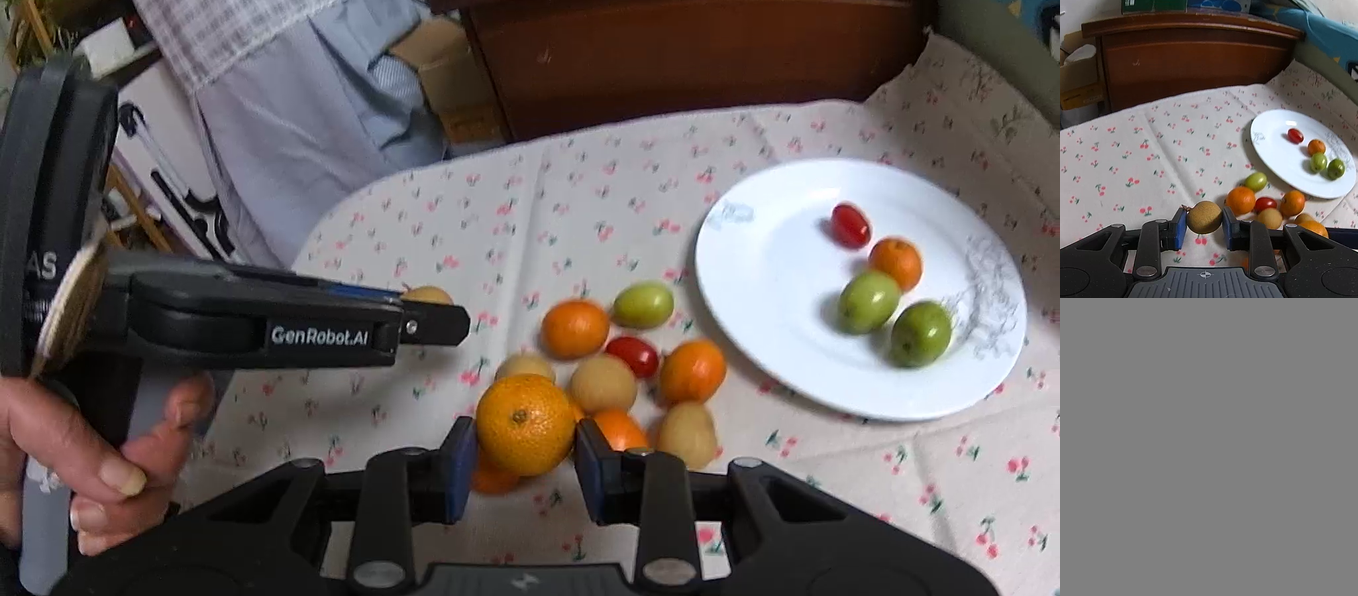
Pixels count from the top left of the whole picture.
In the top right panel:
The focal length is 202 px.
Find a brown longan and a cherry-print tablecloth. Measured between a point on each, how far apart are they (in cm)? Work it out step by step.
Brown longan: at (1204, 217), depth ~ 13.7 cm
Cherry-print tablecloth: at (1125, 166), depth ~ 25.3 cm
Offset in the image plane ~ 11.2 cm
Depth offset = 25.3 - 13.7 = 11.6 cm
Straight-line distance = sqrt(offset in the image plane**2 + depth offset**2) = sqrt(11.2**2 + 11.6**2) = 16.1 cm
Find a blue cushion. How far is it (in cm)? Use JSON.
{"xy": [1354, 58], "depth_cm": 29.2}
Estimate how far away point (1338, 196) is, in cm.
24.5
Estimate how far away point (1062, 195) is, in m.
0.21
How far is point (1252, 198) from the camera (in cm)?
21.8
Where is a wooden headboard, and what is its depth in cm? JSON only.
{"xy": [1195, 60], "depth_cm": 37.7}
